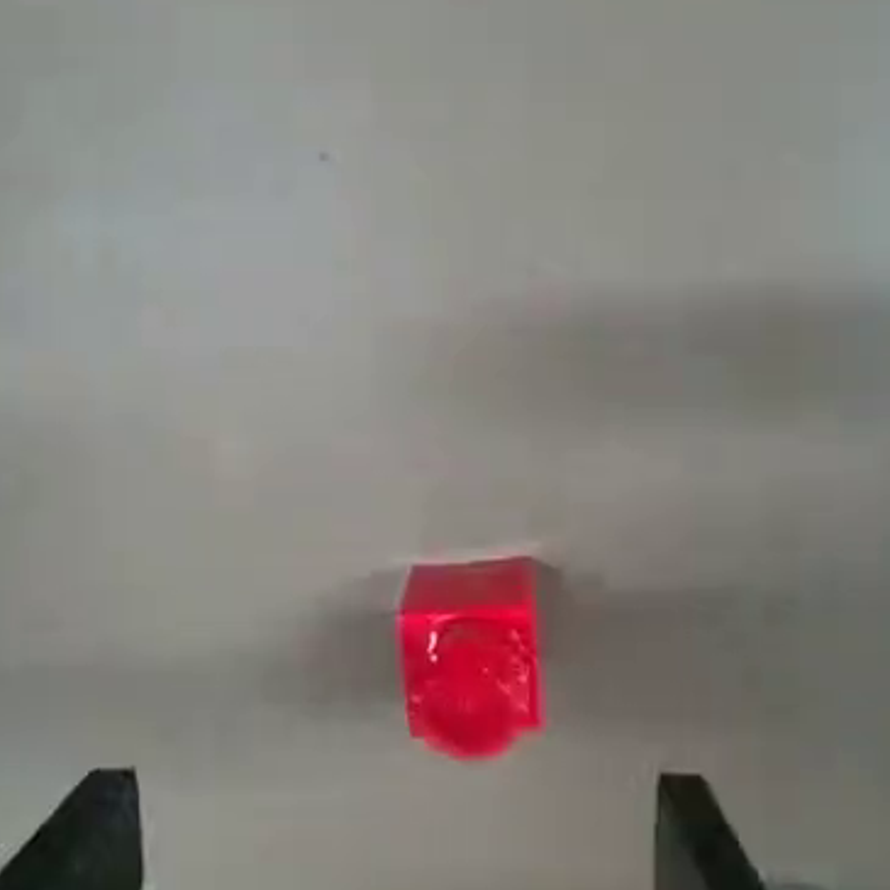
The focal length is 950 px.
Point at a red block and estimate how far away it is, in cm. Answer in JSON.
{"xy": [469, 657], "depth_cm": 21.2}
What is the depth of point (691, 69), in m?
0.22
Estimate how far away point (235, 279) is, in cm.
23.6
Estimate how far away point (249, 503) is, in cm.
24.6
